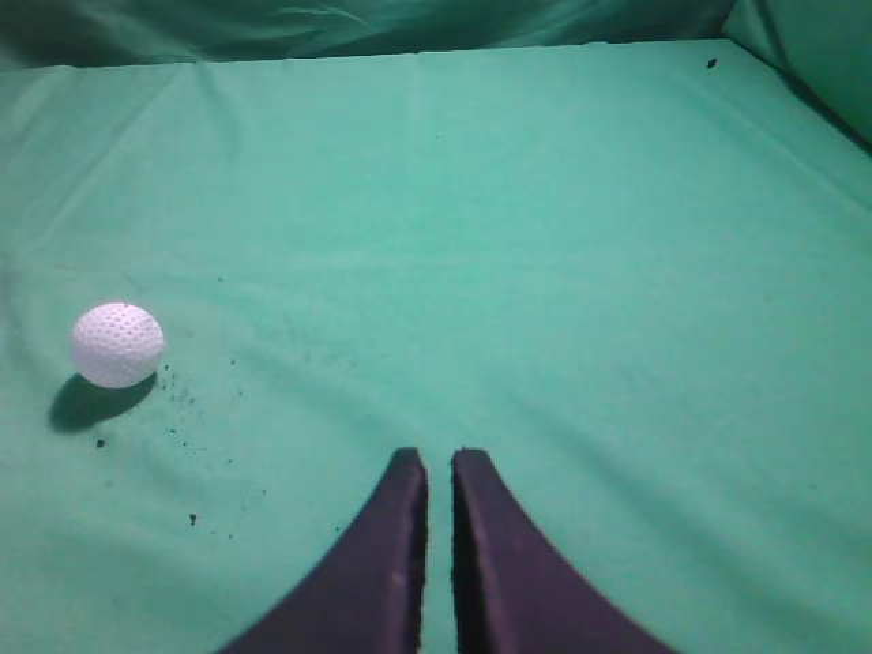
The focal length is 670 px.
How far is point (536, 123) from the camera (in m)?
0.50
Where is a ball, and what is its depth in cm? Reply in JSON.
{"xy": [117, 344], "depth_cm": 29.3}
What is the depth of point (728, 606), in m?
0.22
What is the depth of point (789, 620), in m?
0.21
